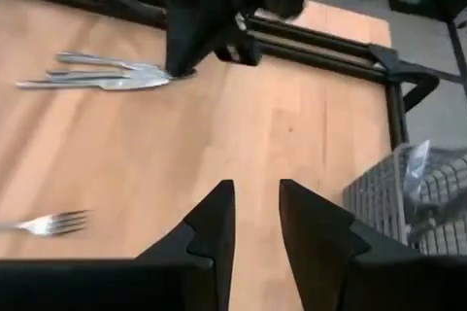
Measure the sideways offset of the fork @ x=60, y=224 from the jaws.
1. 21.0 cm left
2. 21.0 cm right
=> 1
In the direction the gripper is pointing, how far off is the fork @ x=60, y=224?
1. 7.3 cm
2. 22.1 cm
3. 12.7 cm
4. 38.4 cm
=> 2
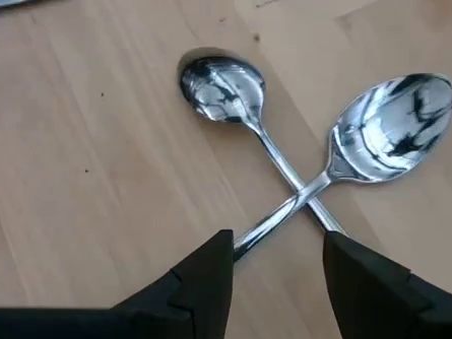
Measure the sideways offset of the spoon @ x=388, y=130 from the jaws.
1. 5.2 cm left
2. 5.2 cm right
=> 2
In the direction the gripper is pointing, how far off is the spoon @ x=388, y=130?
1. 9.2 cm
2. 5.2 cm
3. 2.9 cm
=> 2
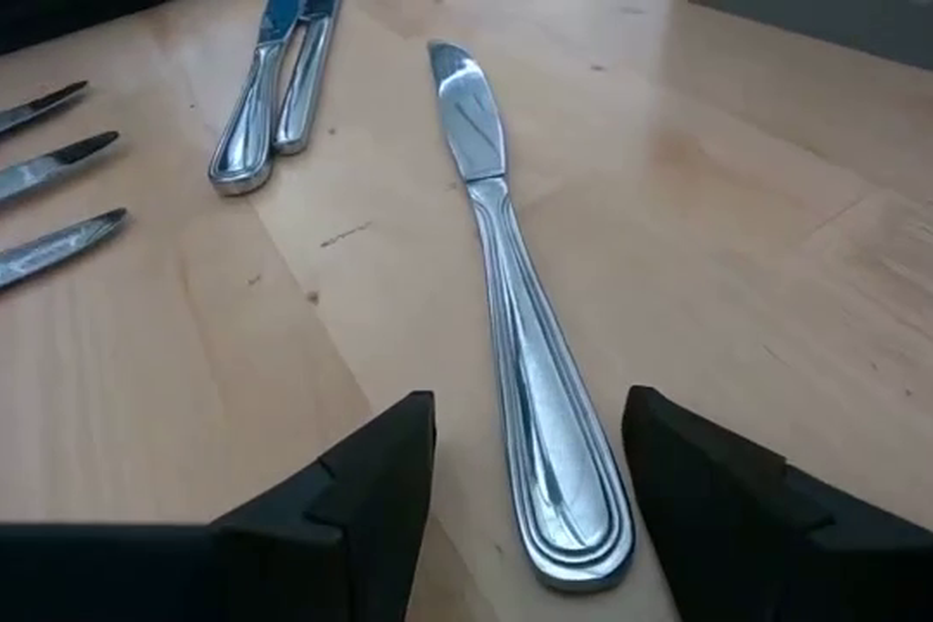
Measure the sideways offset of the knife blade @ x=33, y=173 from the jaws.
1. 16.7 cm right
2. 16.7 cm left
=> 2
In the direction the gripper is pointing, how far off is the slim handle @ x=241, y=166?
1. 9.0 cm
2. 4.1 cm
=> 1
